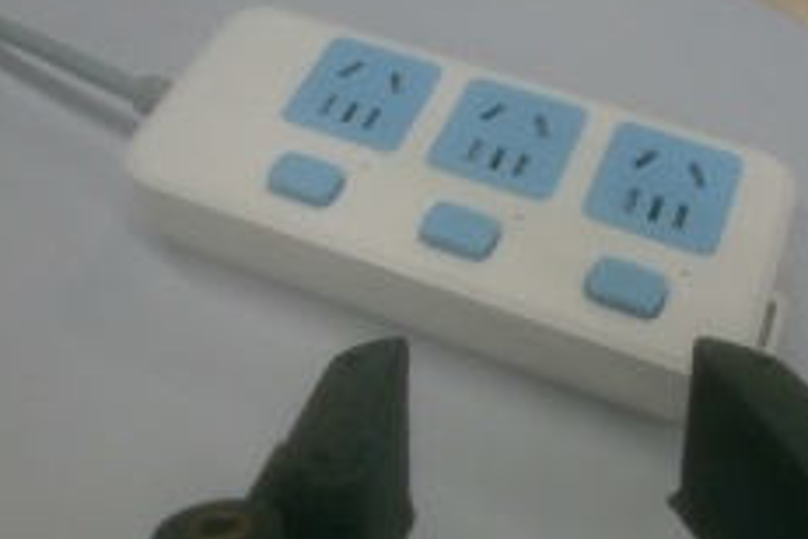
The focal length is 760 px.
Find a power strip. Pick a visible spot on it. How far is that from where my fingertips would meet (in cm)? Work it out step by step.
Where the fingertips would meet: at (541, 390), depth ≈ 11.2 cm
Power strip: at (550, 229), depth ≈ 18.7 cm
Forward = object depth - fingertip depth = 18.7 - 11.2 = 7.5 cm
Right of the fingertips ≈ 0.8 cm
Down from the fingertips ≈ -3.5 cm
Total distance = √(forward² + right² + down²) = √(7.5² + 0.8² + (-3.5)²) = 8.3 cm
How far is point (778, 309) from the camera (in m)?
0.21
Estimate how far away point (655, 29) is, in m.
0.26
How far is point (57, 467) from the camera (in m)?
0.19
